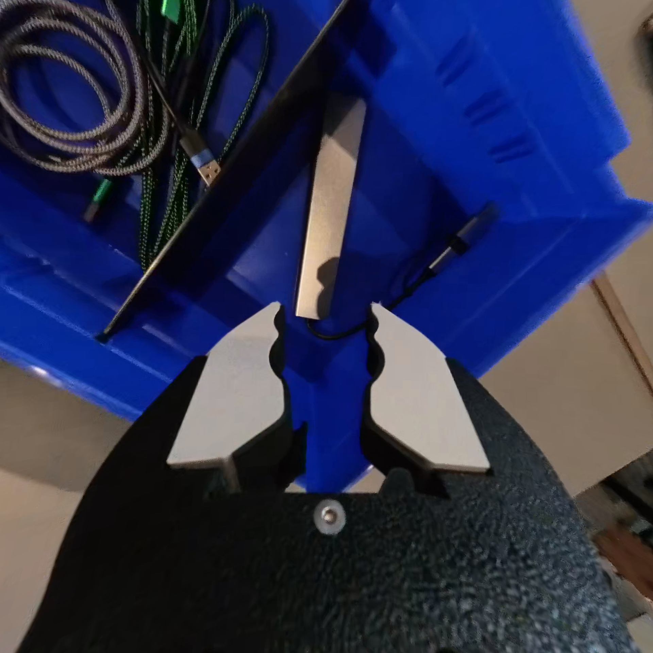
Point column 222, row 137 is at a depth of seventeen centimetres.
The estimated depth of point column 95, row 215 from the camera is seventeen centimetres.
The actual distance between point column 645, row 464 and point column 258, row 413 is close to two hundred thirty centimetres.
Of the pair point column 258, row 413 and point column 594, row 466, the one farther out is point column 594, row 466.
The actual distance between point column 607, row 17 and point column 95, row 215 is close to thirty-three centimetres.
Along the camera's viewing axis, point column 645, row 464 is one hundred forty-five centimetres out.
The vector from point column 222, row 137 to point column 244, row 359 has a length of fifteen centimetres.
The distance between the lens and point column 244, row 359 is nine centimetres.
